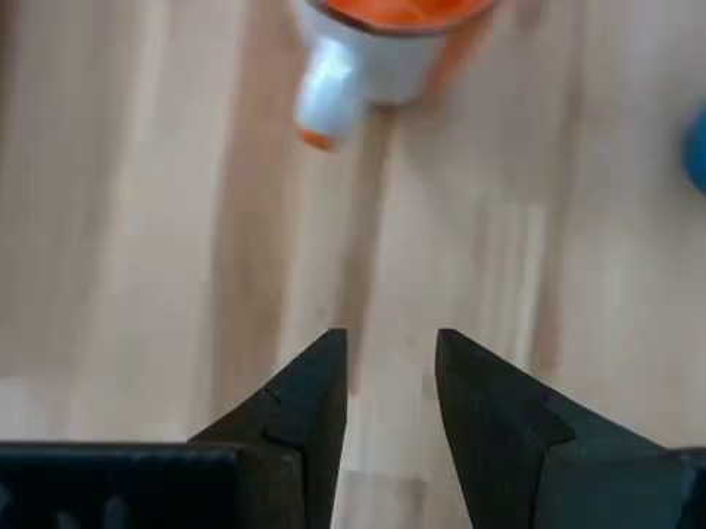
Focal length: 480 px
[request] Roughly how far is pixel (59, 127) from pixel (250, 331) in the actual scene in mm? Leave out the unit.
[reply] 151
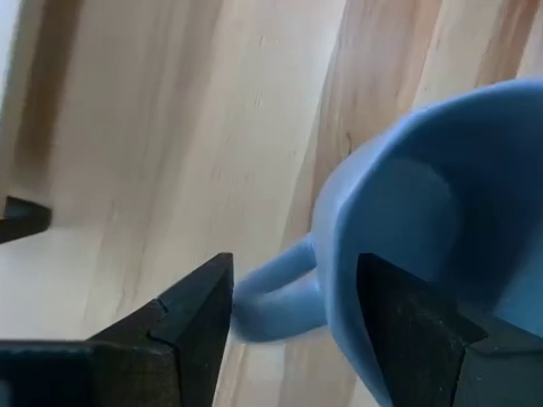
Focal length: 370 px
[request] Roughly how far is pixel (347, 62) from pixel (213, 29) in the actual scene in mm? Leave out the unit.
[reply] 66
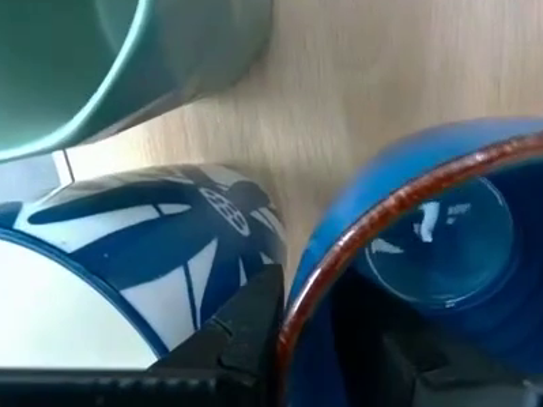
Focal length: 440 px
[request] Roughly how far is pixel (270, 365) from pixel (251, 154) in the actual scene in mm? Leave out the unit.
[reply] 114
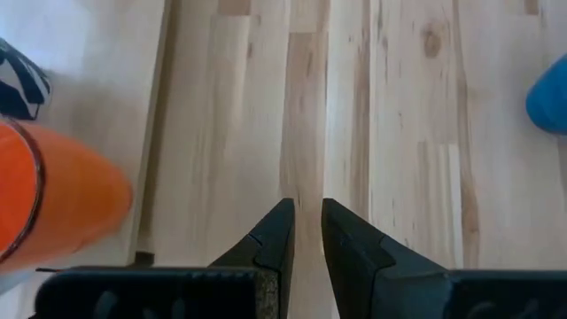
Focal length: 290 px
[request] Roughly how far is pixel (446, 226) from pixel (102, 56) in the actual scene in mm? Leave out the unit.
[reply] 359
